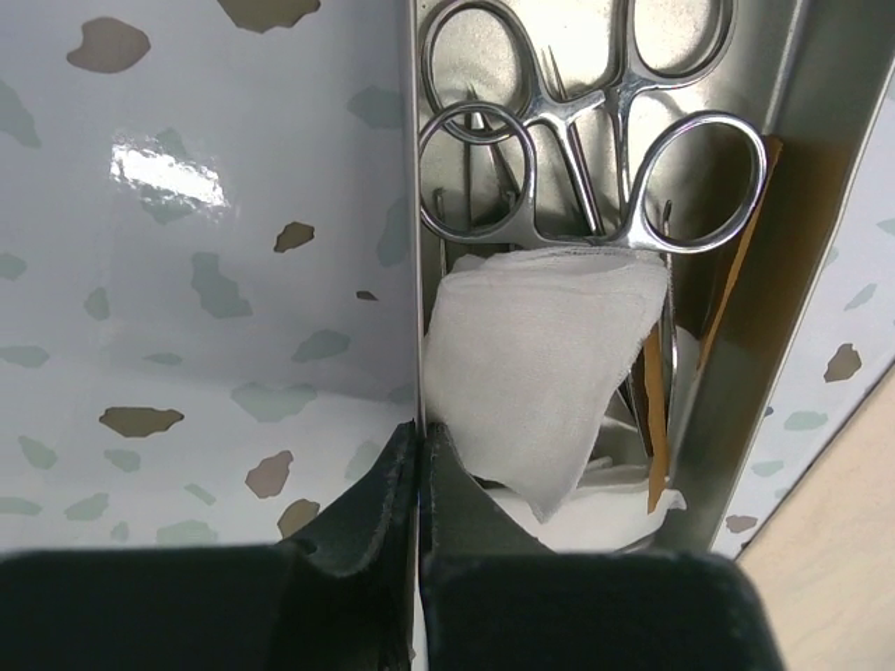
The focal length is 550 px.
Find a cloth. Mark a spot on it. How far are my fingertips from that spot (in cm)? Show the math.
Where the fingertips would meet: at (426, 430), depth ≈ 14.8 cm
Cloth: at (536, 336), depth ≈ 11.9 cm
Forward = object depth − fingertip depth = 11.9 − 14.8 = -2.9 cm
Right of the fingertips ≈ 2.6 cm
Down from the fingertips ≈ -2.5 cm
Total distance = √(forward² + right² + down²) = √((-2.9)² + 2.6² + (-2.5)²) = 4.6 cm
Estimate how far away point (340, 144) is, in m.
0.117
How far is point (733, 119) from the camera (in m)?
0.110
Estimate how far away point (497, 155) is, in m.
0.116
